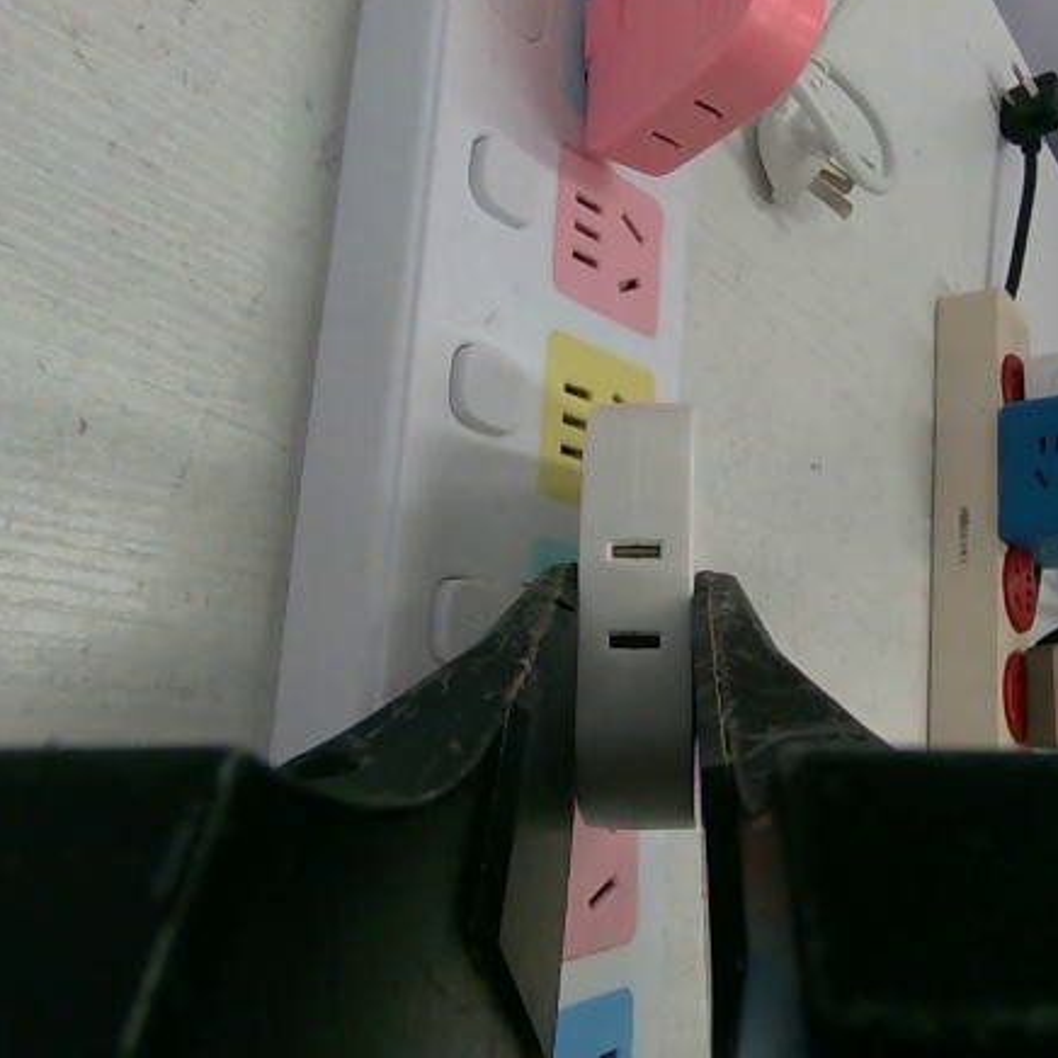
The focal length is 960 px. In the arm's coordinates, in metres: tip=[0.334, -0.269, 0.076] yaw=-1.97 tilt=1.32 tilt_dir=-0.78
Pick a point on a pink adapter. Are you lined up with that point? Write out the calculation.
Pink adapter: pixel (707, 8)
Going straight down, the gripper lands at: (494, 604)
Error right in the image ≈ 0.005 m
Error up in the image ≈ 0.106 m
Image right, in the arm's axes = (cos(yaw), sin(yaw)) = (cos(-1.97), sin(-1.97)) = (-0.389, -0.921)
Image up, in the arm's axes = (-sin(yaw), cos(yaw)) = (0.921, -0.389)
Move = error right × image right + error up × image up = 0.005 × (-0.389, -0.921) + 0.106 × (0.921, -0.389) = (0.096, -0.046) m
Goal = tip + move = (0.334, -0.269) + (0.096, -0.046) = (0.430, -0.315) m
Distance to move = √(0.096² + (-0.046)²) = 0.106 m
Lined up (within 0.02 m)? 0.106 ≥ 0.02, so no
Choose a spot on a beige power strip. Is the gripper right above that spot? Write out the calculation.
Beige power strip: pixel (981, 331)
Going straight down, the gripper lands at: (494, 604)
Error right in the image ≈ 0.284 m
Error up in the image ≈ 0.147 m
Image right, in the arm's axes = (cos(yaw), sin(yaw)) = (cos(-1.97), sin(-1.97)) = (-0.389, -0.921)
Image up, in the arm's axes = (-sin(yaw), cos(yaw)) = (0.921, -0.389)
Move = error right × image right + error up × image up = 0.284 × (-0.389, -0.921) + 0.147 × (0.921, -0.389) = (0.025, -0.319) m
Goal = tip + move = (0.334, -0.269) + (0.025, -0.319) = (0.359, -0.588) m
Distance to move = √(0.025² + (-0.319)²) = 0.320 m
Lined up (within 0.02 m)? 0.320 ≥ 0.02, so no
